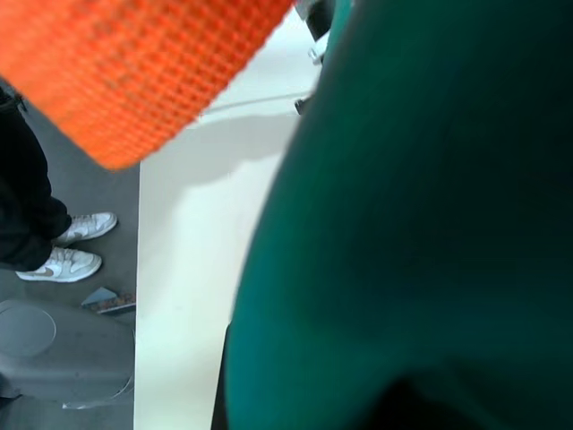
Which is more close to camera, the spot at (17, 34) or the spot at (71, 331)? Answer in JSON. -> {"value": "spot at (17, 34)"}
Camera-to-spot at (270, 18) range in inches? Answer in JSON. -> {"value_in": 2.4}
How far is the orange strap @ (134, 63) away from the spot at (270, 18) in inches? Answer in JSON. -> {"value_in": 1.0}
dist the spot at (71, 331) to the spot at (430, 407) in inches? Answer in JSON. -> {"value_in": 15.5}
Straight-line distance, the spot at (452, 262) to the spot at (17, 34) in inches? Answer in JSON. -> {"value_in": 3.1}
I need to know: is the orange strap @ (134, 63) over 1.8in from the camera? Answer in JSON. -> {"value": true}
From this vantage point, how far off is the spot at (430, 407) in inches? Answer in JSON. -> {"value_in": 2.3}
